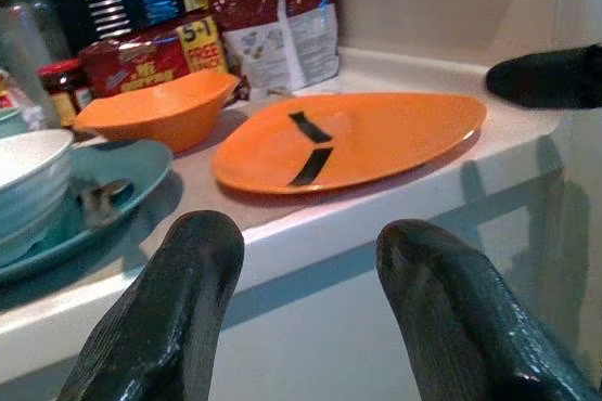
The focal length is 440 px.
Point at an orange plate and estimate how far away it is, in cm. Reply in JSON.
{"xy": [351, 140], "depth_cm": 38.9}
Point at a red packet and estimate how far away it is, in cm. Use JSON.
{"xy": [144, 59], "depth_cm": 56.4}
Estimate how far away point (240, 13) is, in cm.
57.3
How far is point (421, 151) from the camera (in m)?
0.330
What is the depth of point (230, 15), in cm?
57.5
